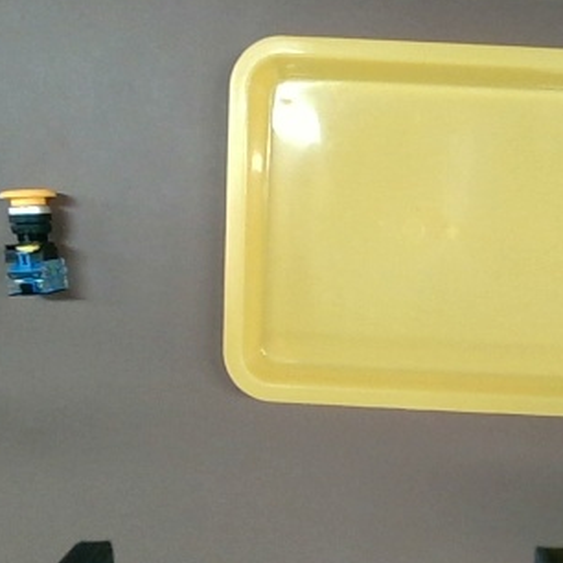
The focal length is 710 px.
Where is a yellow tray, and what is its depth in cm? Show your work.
Pixel: (457, 218)
Opposite edges: (448, 410), (466, 44)
Size in the image = √((466 − 448)² + (410 − 44)²) = 366 px
Actual size ≈ 26.7 cm
Depth = focal length × actual size / size in the image = 710 × 26.7 / 366 = 51.8 cm
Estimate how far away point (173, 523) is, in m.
0.576
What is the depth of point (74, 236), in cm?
55.3
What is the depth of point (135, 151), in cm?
54.4
